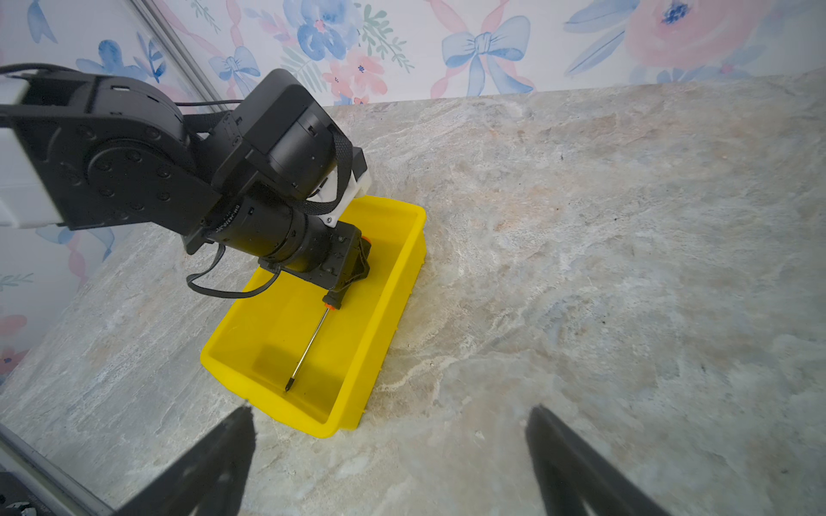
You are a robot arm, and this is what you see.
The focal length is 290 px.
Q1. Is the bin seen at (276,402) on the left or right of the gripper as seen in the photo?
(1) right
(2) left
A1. 2

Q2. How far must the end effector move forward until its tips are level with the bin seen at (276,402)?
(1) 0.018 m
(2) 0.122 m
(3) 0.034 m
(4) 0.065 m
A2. 2

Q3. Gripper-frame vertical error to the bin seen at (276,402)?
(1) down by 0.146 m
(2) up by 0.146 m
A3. 1

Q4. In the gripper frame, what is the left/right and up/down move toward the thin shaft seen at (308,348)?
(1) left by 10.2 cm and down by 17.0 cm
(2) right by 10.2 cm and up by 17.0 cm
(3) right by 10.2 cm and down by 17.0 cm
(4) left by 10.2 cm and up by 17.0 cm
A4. 1

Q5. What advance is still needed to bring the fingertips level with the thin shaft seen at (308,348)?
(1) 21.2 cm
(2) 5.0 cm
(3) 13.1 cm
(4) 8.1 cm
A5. 1

